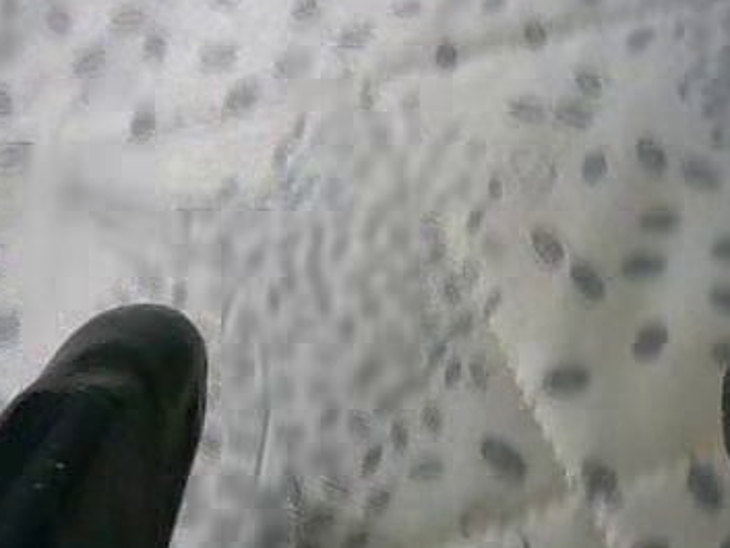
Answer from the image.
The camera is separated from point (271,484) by 0.129 m.
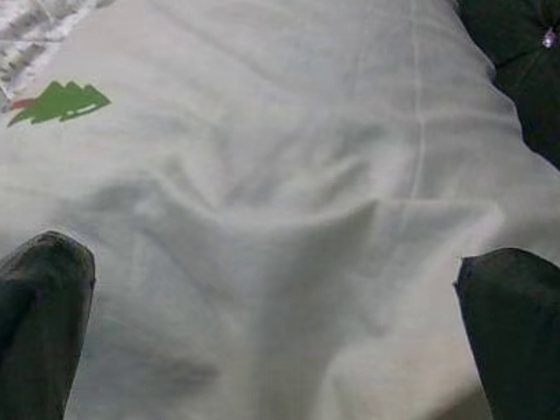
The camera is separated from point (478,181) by 0.254 m.
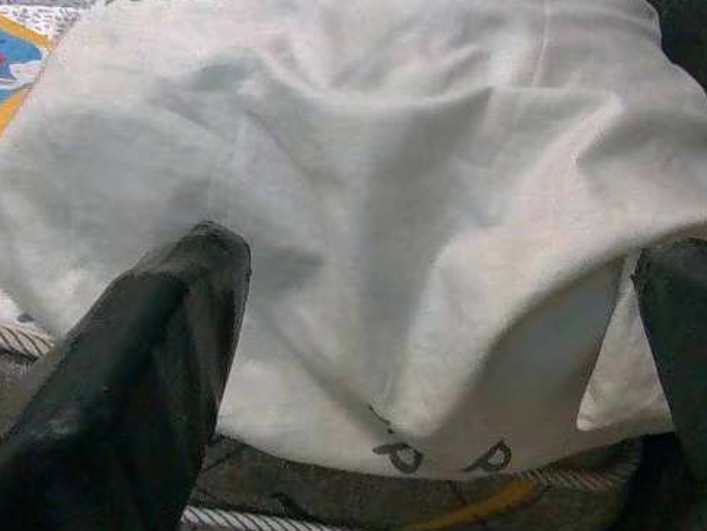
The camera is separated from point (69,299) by 0.252 m.
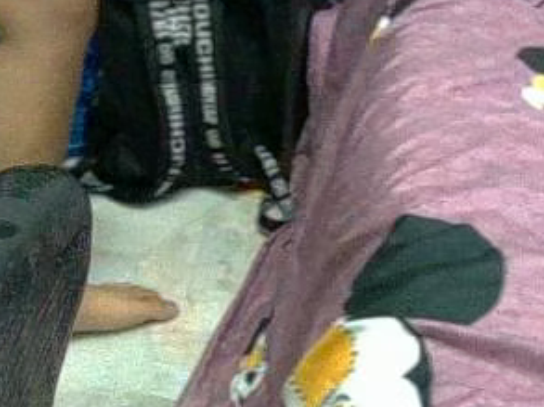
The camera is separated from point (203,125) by 1.124 m.
